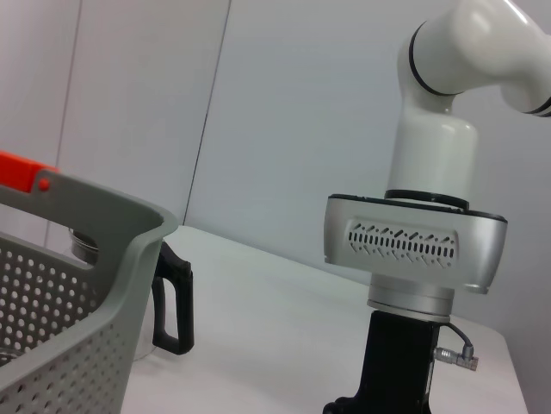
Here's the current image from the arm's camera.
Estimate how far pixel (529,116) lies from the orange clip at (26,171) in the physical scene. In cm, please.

69.7

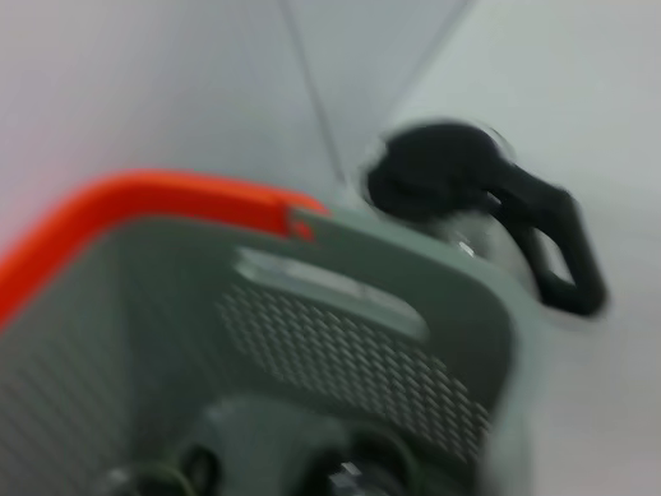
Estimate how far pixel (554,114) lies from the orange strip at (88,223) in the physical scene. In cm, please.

38.3

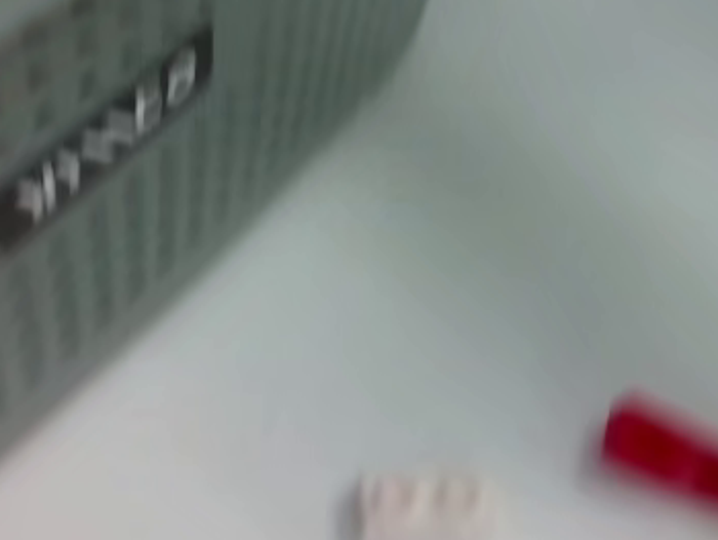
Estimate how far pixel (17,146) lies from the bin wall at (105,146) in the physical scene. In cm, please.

2.7

